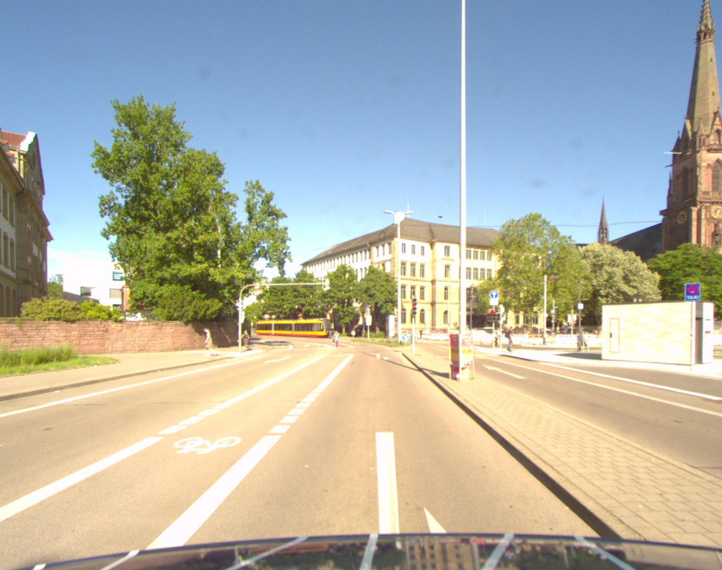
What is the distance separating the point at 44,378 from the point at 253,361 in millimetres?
10249

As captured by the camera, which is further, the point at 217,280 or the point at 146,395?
the point at 217,280

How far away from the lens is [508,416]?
21.6 feet

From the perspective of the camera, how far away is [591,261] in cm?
6467

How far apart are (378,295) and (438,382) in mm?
55995

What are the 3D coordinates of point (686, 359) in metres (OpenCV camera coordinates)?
(14.07, 3.23, 16.43)

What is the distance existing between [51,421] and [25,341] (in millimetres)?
19334

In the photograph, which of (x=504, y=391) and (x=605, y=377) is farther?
(x=605, y=377)

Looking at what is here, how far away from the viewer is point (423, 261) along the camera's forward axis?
265ft

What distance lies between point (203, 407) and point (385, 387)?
4.89 meters

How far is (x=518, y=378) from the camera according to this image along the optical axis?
1279 centimetres

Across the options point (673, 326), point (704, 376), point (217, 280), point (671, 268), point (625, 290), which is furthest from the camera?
point (671, 268)

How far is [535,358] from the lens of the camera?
21.9m

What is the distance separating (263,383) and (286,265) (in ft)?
83.1

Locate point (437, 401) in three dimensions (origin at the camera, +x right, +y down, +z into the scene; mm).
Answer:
(1779, 2681, 8854)

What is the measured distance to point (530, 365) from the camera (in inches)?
725

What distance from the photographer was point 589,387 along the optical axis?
1110 centimetres

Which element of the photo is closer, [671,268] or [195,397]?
[195,397]

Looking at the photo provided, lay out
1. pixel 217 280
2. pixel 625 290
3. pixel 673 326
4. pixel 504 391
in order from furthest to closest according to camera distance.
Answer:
pixel 625 290, pixel 217 280, pixel 673 326, pixel 504 391

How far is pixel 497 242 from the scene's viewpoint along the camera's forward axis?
71724 mm

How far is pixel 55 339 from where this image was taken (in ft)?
78.3

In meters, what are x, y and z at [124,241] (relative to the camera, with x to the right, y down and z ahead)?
(-20.49, -3.58, 36.34)

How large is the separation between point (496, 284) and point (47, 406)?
6486cm
